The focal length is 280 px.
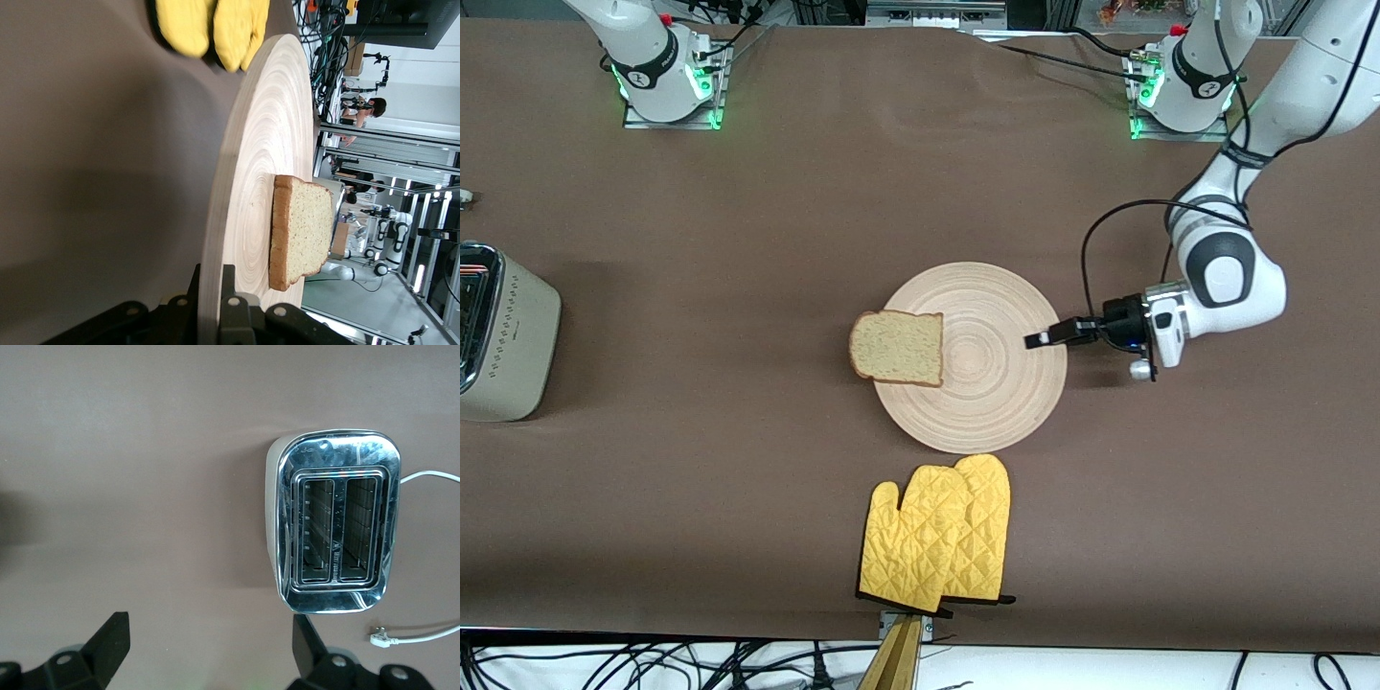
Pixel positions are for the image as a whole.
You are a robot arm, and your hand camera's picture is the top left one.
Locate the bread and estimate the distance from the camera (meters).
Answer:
(302,230), 0.290 meters

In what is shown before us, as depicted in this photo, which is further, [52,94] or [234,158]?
[52,94]

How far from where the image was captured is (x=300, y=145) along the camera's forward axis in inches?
12.18

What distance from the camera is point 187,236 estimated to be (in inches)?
14.12

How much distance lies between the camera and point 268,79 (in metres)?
0.21

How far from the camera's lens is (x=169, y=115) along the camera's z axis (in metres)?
0.28

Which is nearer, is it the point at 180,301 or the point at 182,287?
the point at 180,301

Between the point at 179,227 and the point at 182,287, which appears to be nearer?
the point at 179,227

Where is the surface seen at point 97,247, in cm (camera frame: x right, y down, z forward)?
(-11.0, 5.9, 22.7)

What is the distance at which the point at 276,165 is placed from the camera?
267mm

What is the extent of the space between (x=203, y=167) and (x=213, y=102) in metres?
0.08

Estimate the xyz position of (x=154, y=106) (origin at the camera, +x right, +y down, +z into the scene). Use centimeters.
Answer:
(-7.2, -6.4, 25.5)

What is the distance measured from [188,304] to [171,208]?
20.4 cm

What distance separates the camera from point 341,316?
2.03 meters

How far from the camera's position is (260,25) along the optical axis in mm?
369

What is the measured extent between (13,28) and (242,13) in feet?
0.72

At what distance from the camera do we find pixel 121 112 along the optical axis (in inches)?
8.72

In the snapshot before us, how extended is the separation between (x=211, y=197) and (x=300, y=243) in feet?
0.65
